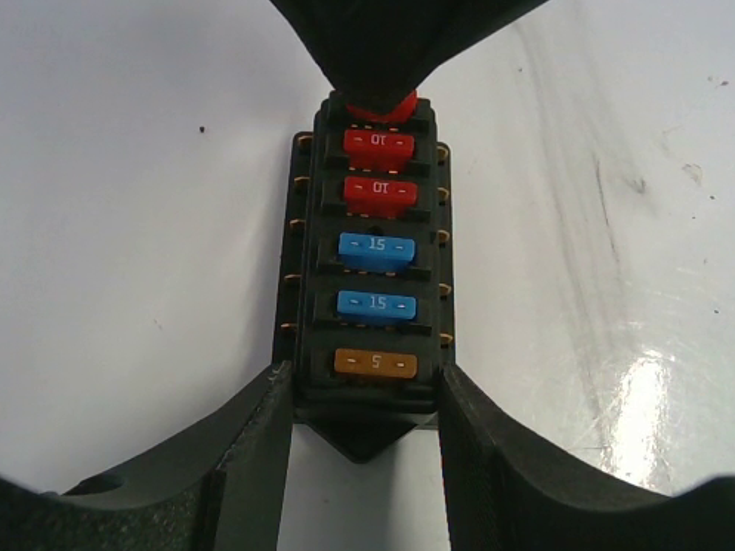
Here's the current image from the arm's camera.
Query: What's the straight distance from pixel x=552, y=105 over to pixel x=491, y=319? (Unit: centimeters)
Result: Approximately 9 cm.
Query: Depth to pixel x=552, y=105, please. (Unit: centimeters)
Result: I'd say 22 cm.
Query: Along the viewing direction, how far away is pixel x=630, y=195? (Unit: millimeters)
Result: It's about 203 mm away.
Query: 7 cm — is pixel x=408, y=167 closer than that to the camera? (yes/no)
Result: no
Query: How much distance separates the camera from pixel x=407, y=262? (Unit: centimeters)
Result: Maybe 14 cm.
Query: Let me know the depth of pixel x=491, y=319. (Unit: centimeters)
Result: Roughly 18 cm.
